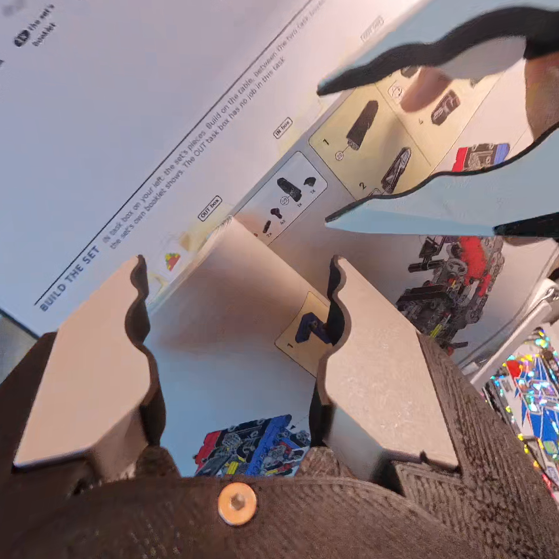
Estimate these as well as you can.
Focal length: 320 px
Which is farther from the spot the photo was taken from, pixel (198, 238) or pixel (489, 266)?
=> pixel (489, 266)
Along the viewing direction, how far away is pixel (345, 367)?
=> 81mm
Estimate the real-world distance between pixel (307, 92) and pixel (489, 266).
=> 159mm
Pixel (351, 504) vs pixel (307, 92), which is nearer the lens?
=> pixel (351, 504)
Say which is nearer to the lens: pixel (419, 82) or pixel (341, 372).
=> pixel (341, 372)
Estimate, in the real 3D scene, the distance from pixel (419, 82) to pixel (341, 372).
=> 176mm
